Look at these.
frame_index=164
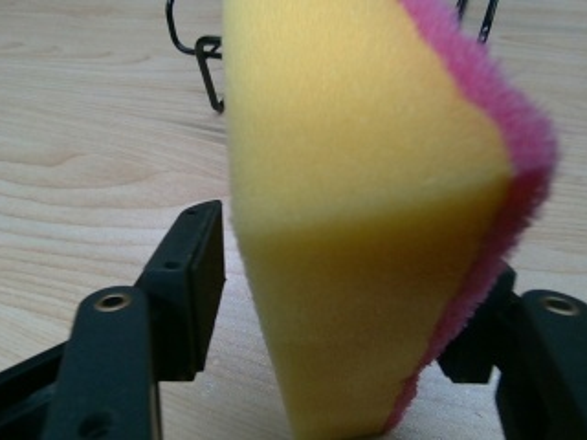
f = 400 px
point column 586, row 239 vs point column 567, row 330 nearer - point column 567, row 330
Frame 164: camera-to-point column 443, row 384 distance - 5 in
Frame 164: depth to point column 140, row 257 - 7 in
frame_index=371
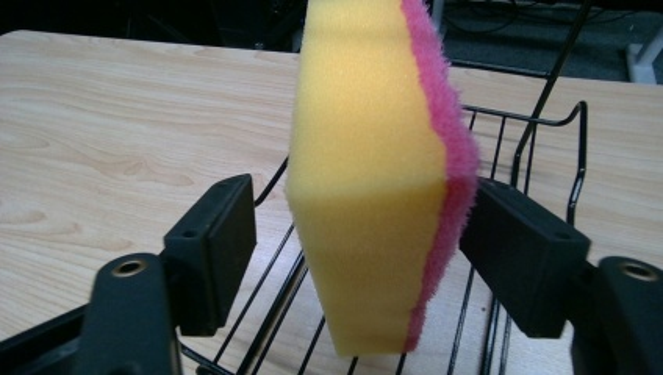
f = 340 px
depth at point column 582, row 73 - 49 in
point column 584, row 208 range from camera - 8 in
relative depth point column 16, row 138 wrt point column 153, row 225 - 3 in
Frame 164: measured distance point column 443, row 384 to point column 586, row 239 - 3 in
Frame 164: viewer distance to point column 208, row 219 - 4 in
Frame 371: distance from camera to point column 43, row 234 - 9 in
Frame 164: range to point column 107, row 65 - 11 in
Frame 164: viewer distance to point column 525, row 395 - 3 in
